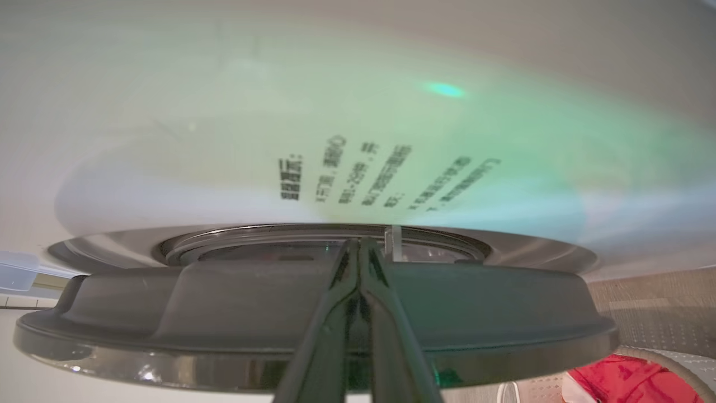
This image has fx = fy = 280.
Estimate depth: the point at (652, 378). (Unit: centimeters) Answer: Approximately 33.1 cm.
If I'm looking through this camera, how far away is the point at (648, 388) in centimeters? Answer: Approximately 33.2 cm.
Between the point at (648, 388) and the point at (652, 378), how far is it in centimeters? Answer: Approximately 1.4 cm.
